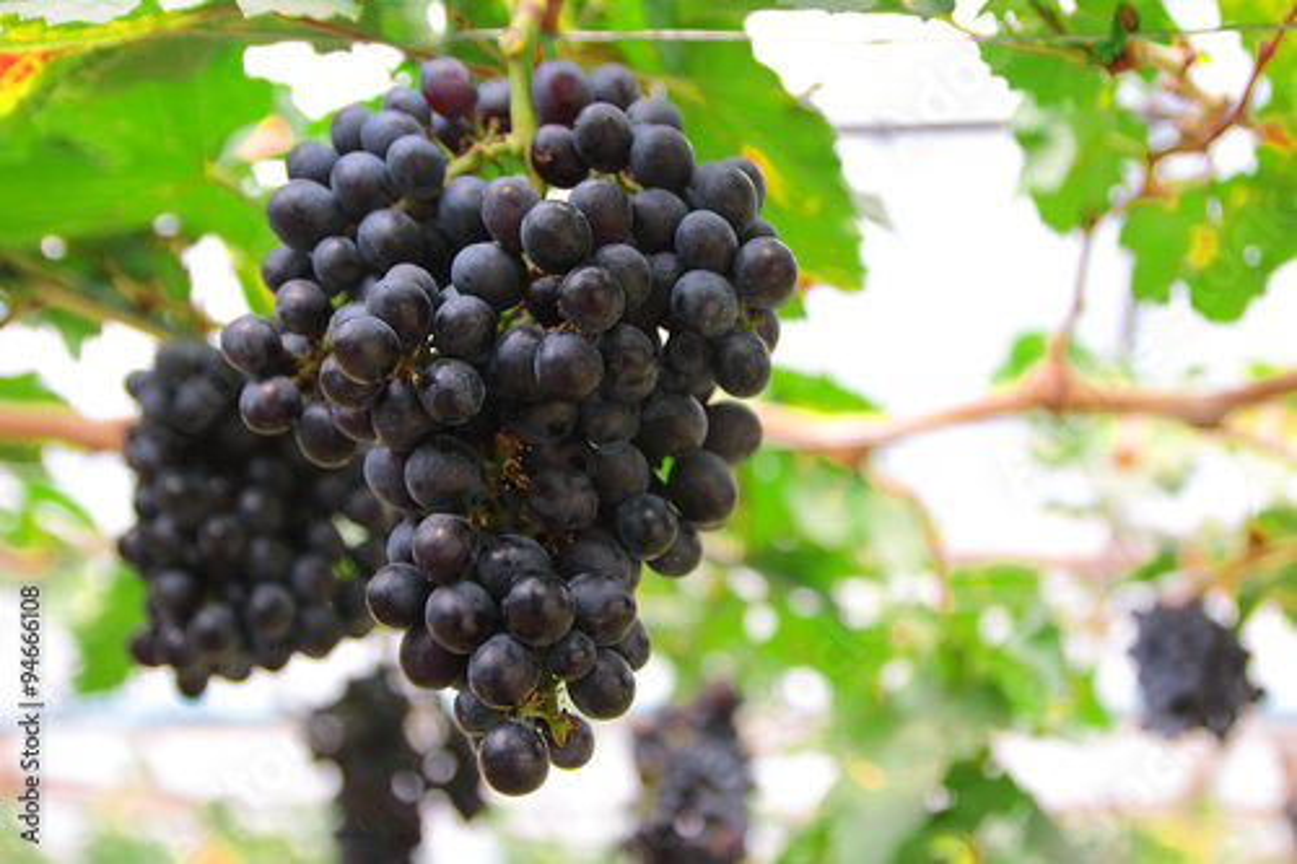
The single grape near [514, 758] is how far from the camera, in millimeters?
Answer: The camera is 414 millimeters from the single grape near [514, 758].
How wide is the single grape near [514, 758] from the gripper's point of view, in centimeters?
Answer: Probably around 1.7 centimeters.
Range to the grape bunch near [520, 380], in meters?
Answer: That's 0.436 meters.
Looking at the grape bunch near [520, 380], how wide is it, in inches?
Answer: Close to 5.7 inches.
